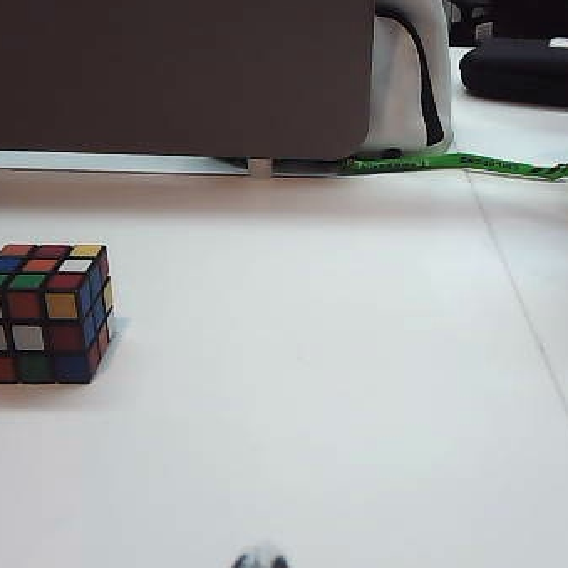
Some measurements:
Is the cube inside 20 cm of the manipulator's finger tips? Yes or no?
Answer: no
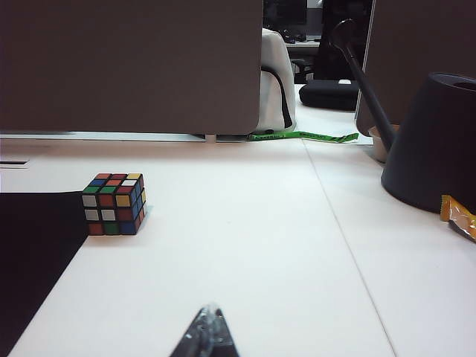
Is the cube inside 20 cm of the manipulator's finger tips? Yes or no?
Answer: no
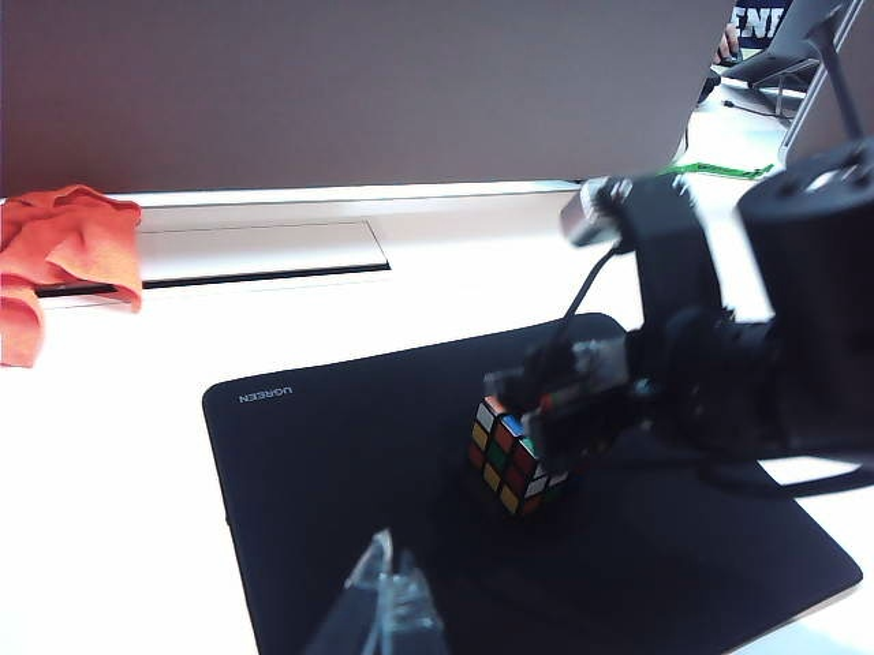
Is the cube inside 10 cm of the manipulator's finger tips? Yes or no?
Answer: no
